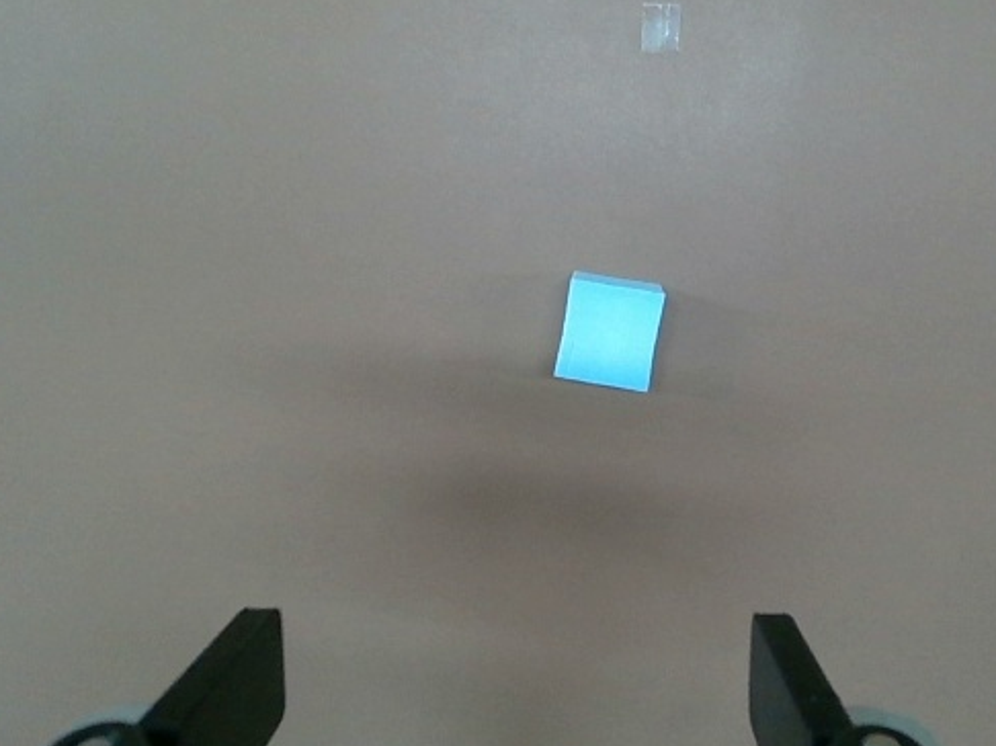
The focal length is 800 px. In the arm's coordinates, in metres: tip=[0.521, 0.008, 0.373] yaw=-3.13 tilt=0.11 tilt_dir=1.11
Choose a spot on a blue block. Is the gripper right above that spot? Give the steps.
Blue block: pixel (611, 318)
Where the gripper would land: (579, 329)
Gap right in the image ≈ 0.020 m
Gap up in the image ≈ 0.007 m
Image right, in the arm's axes = (cos(yaw), sin(yaw)) = (cos(-3.13), sin(-3.13)) = (-1.000, -0.012)
Image up, in the arm's axes = (-sin(yaw), cos(yaw)) = (0.012, -1.000)
Move = gap right × image right + gap up × image up = 0.020 × (-1.000, -0.012) + 0.007 × (0.012, -1.000) = (-0.020, -0.007) m
New position = tip + move = (0.521, 0.008) + (-0.020, -0.007) = (0.501, 0.001) m
Length of the move = √((-0.020)² + (-0.007)²) = 0.021 m
Lined up (within 0.02 m)? 0.021 ≥ 0.02, so no
